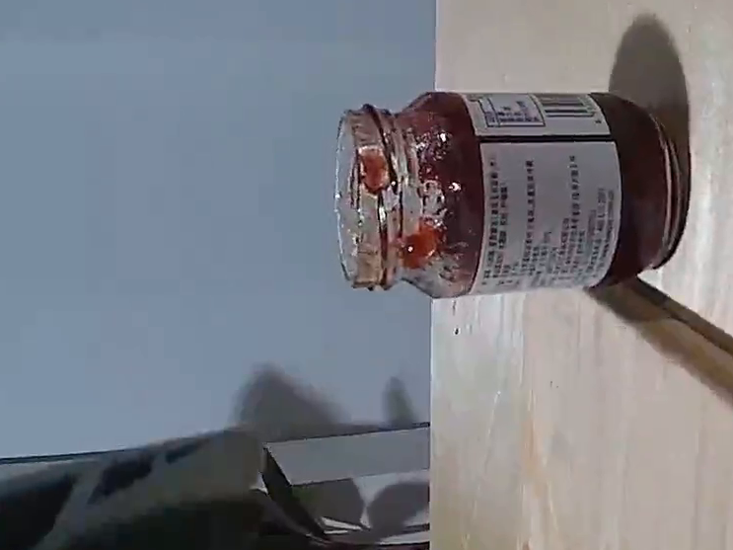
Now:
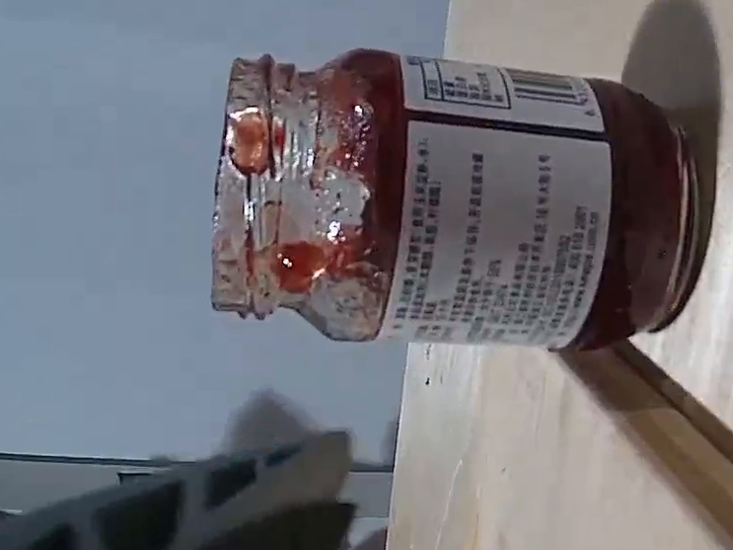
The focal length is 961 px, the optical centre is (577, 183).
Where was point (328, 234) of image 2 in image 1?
[433, 226]
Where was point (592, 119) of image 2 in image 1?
[601, 126]
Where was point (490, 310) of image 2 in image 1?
[546, 265]
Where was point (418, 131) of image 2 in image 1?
[487, 150]
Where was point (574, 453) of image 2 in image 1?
[609, 358]
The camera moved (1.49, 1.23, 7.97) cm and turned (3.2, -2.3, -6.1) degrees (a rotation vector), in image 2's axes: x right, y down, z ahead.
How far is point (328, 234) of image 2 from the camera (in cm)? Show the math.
In image 1: (433, 226)
Lens distortion: small
Corrected for the turn = (433, 226) rotated by (-3.2, 2.3, 6.1) degrees = (465, 266)
Shift in x = 465 - 328 = 137 px
Pixels from centre = 465 - 577 = -112 px
Depth = (focal length · move right - pixels from centre · move ahead) / shift = (961 · 1.49 - (-112) · 7.97) / 137 = (1431.89 - (-892.64)) / 137 = 2324.53 / 137 = 17.0 cm
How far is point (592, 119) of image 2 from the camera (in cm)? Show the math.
In image 1: (601, 126)
Lens distortion: small
Corrected for the turn = (601, 126) rotated by (-3.2, 2.3, 6.1) degrees = (643, 185)
Shift in y = 185 - 119 = 66 px
Pixels from centre = 185 - 183 = 2 px
Depth = (focal length · move down - pixels from centre · move ahead) / shift = (961 · 1.23 - 2 · 7.97) / 66 = (1182.03 - 15.94) / 66 = 1166.09 / 66 = 17.7 cm
